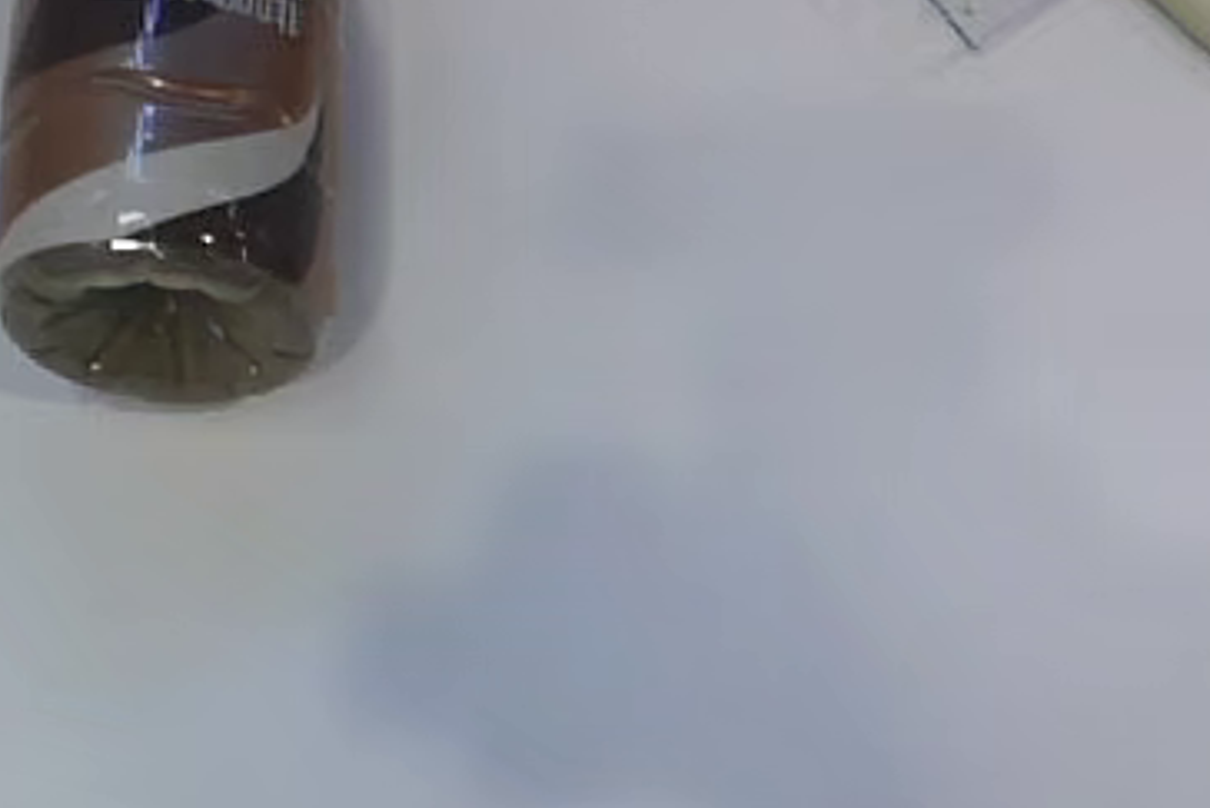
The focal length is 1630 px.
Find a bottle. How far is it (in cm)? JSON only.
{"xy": [157, 267], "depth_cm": 26.2}
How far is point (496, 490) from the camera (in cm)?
32.0
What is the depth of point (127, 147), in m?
0.261
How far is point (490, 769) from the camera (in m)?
0.306
